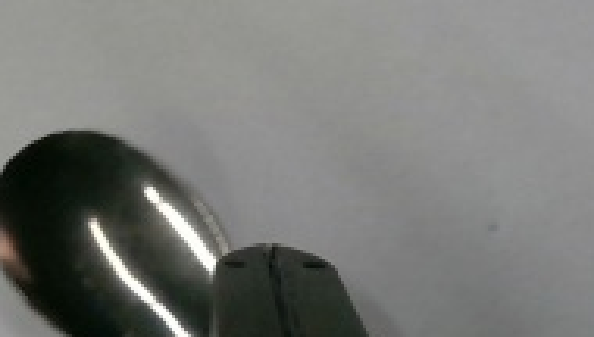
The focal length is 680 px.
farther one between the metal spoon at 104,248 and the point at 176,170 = the point at 176,170
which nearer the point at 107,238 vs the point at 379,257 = the point at 107,238
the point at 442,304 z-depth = 0.126 meters
